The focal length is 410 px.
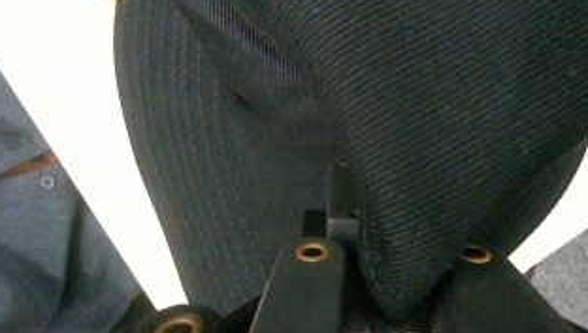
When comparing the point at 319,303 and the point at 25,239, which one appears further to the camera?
the point at 25,239

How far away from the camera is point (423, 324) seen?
0.260 feet

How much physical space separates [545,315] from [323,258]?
3.7cm

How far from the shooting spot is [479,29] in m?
0.07

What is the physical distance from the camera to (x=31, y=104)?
1.482 feet

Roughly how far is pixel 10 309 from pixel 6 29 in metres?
0.29

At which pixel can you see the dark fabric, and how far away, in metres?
(417,106), 0.069 metres

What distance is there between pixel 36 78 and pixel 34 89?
0.01 m

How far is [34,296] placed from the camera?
1.440ft

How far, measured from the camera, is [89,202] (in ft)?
1.44

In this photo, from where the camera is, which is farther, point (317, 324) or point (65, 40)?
point (65, 40)

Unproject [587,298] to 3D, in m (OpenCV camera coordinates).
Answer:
(0.705, 0.318, 0.922)

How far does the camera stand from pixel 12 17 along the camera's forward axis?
45.8 cm

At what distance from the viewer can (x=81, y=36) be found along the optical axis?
1.464ft

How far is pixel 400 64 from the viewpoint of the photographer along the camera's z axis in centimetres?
6.9

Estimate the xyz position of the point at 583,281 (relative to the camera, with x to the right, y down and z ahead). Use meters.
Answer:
(0.698, 0.278, 0.926)

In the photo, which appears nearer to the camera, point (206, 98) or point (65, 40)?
point (206, 98)
